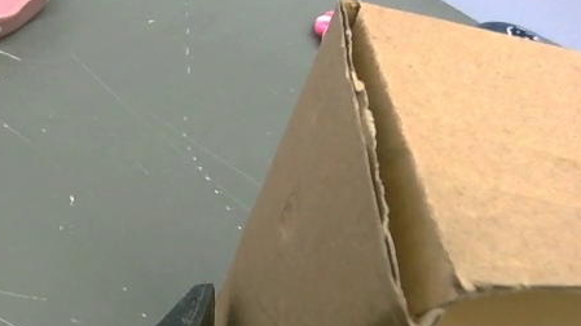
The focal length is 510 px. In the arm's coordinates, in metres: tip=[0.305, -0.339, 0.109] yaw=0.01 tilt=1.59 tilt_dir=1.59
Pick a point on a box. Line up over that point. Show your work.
Box: pixel (447, 225)
Where the gripper would land: (245, 294)
Offset right in the image ≈ 0.005 m
Offset up in the image ≈ -0.045 m (as if seen from straight overhead; perspective puts the point's pixel above the landing spot)
Image right, in the arm's axes = (cos(yaw), sin(yaw)) = (cos(0.01), sin(0.01)) = (1.000, 0.010)
Image up, in the arm's axes = (-sin(yaw), cos(yaw)) = (-0.010, 1.000)
Move = offset right × image right + offset up × image up = 0.005 × (1.000, 0.010) + (-0.045) × (-0.010, 1.000) = (0.005, -0.045) m
Target = tip + move = (0.305, -0.339) + (0.005, -0.045) = (0.310, -0.384) m
Length of the move = √(0.005² + (-0.045)²) = 0.045 m
Lined up before the move (within 0.02 m)? 0.045 ≥ 0.02, so no
